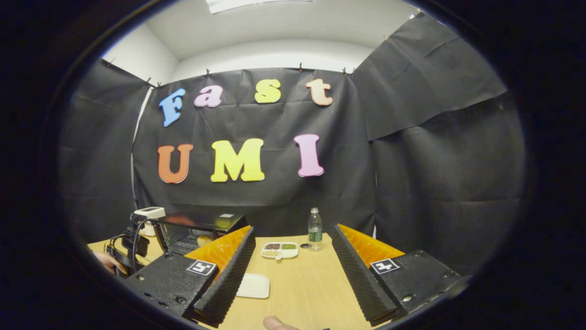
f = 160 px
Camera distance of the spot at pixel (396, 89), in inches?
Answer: approx. 27.9 inches
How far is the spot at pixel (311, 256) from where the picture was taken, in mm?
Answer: approx. 551 millimeters
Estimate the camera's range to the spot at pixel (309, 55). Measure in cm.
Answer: approx. 130.1 centimeters
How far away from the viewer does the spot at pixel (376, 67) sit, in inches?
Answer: approx. 32.5 inches
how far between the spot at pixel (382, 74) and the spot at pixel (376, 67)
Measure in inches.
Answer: approx. 3.9 inches
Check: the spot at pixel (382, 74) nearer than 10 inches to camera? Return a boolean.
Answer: false
